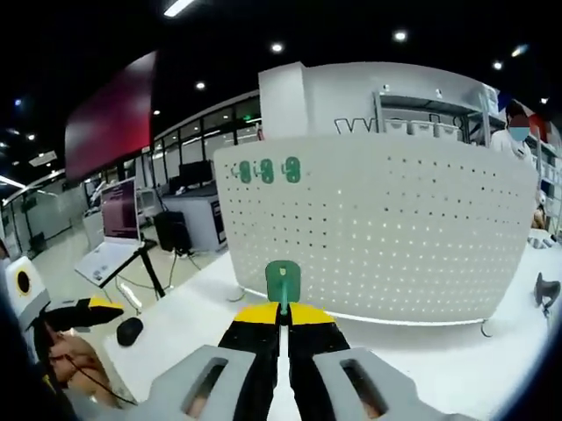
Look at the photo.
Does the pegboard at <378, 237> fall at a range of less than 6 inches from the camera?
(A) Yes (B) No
B
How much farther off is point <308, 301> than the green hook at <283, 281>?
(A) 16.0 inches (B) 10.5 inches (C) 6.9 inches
B
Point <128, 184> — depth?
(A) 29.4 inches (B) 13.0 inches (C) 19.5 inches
C
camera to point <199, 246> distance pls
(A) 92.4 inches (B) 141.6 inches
A
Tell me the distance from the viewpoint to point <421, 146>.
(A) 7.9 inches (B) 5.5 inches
A
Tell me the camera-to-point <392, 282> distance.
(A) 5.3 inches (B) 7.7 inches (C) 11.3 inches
C
